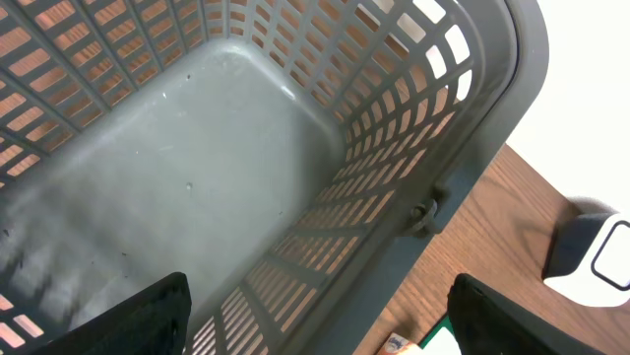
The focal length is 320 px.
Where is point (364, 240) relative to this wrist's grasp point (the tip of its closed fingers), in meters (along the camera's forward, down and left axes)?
(0.047, -0.006, -0.022)

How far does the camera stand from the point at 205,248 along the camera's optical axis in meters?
0.348

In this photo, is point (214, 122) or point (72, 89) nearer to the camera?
point (72, 89)

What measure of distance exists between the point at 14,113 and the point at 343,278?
298 millimetres

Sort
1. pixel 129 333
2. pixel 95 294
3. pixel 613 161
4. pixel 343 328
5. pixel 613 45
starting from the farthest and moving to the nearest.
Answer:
pixel 613 161 → pixel 613 45 → pixel 95 294 → pixel 343 328 → pixel 129 333

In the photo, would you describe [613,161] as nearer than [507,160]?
Yes

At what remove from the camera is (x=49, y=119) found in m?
0.287

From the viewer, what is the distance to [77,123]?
31.3 cm

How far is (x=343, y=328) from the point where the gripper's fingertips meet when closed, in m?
0.034

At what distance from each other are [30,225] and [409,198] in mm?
360

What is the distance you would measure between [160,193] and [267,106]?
163mm

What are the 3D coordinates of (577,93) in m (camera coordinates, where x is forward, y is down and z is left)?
(0.402, -0.108, -0.329)

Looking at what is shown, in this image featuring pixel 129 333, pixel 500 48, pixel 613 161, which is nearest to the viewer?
pixel 129 333

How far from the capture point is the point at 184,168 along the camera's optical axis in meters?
0.361

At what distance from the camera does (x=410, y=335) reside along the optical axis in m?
0.414

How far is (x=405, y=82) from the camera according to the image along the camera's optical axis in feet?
0.995

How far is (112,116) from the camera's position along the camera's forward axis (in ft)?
1.123

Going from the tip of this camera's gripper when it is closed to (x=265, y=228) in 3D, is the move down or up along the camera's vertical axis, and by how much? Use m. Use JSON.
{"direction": "down", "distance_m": 0.024}

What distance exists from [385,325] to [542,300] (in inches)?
10.20

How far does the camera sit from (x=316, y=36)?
33.3 cm

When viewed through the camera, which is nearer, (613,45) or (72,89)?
(72,89)

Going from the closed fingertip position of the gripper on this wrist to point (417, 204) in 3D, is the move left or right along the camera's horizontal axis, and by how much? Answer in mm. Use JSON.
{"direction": "right", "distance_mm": 44}

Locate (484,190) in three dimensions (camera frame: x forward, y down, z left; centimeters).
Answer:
(49.3, 1.9, -25.8)

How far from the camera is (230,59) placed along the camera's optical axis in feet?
1.332

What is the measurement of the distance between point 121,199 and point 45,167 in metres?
0.075

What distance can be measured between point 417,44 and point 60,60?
0.945 ft

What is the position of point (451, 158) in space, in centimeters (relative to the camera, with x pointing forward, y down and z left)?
(14.9, -0.9, -6.2)
